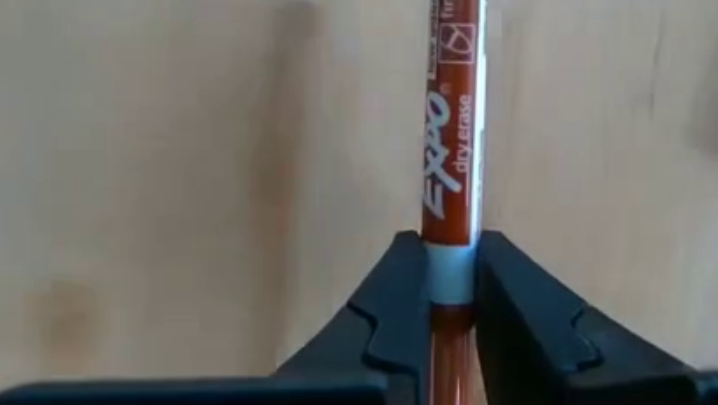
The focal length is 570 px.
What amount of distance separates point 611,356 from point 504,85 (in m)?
0.07

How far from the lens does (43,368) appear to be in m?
0.14

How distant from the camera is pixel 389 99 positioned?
12.4cm

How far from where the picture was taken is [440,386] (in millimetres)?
104

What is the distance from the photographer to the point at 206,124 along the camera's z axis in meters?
0.13

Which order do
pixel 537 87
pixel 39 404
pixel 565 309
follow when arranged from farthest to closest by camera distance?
pixel 537 87 > pixel 565 309 > pixel 39 404

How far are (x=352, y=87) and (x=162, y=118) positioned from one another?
0.143ft

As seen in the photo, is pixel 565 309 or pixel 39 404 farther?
pixel 565 309

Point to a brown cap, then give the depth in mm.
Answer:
(451,377), 103 mm

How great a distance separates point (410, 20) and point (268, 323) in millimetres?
76

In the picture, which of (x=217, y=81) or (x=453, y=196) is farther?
(x=217, y=81)

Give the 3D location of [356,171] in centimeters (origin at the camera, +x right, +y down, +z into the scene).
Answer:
(0.0, -0.7, 12.7)

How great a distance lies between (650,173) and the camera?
12.0 centimetres

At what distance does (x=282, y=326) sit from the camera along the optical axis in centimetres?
13.6

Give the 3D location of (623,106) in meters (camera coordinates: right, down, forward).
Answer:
(0.057, -0.021, 0.118)

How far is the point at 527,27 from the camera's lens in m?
0.12

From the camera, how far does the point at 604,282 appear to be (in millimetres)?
125

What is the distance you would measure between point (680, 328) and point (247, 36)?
116 millimetres
